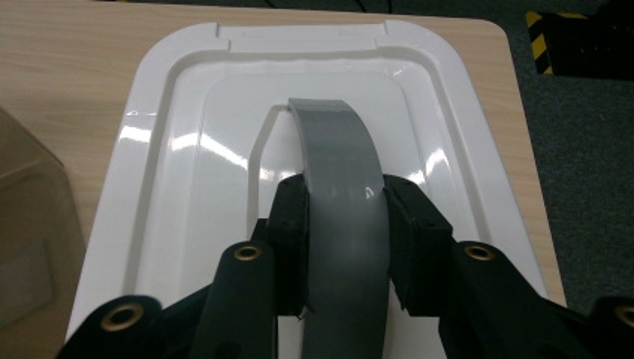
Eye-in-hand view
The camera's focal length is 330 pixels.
Is the point at (x=358, y=320) more remote from the camera than the point at (x=542, y=105)?
No.
Depth of the point at (x=464, y=53) from the viewer? Reply in plain English.
From the lens, the point at (x=464, y=53) is about 31.1 centimeters away.
If I'm looking through this camera, how far away is the point at (x=561, y=126)? Reply in plain English.
The distance from the camera to the point at (x=561, y=126) is 102.9 centimeters.
How far does the camera sit from the point at (x=565, y=141)? Reply in plain English.
The photo places the point at (x=565, y=141) at a depth of 100.1 centimeters.
Guess how far the point at (x=558, y=94) is from the lens. Reply in plain English.
The point at (x=558, y=94) has a depth from the camera of 109.2 centimeters.
Is the camera more than 200 centimeters away from the point at (x=612, y=162)?
No.
Distance between the point at (x=464, y=53) and the point at (x=358, y=320) please
Reply in plain English.
In the real scene, the point at (x=464, y=53) and the point at (x=358, y=320) are separated by 30.7 centimeters, point to point.
